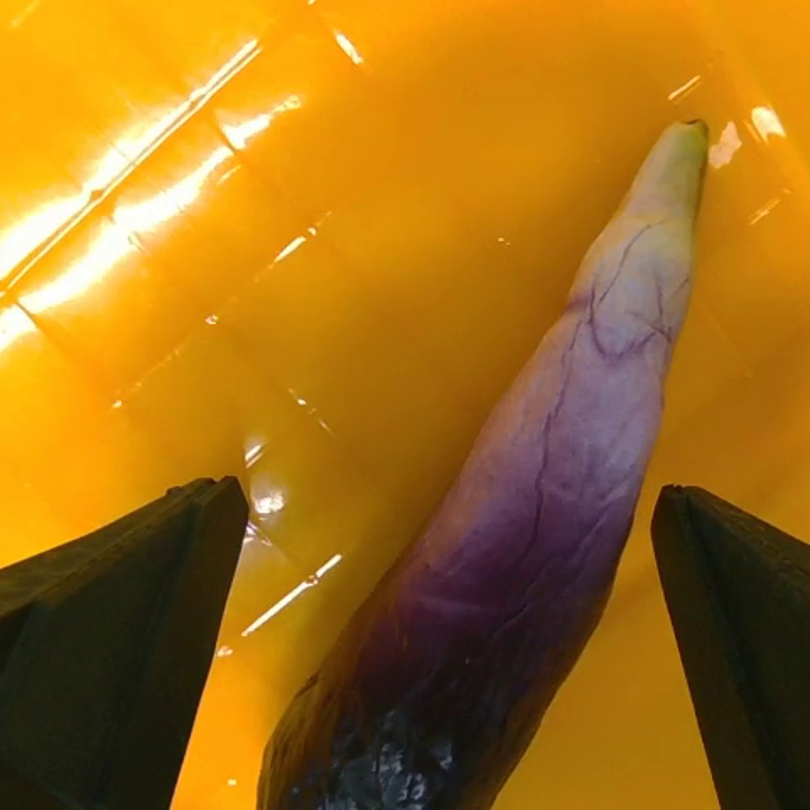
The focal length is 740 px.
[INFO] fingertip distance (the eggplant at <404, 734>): 5 centimeters
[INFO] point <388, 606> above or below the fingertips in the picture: below
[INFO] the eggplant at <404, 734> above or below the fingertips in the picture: below
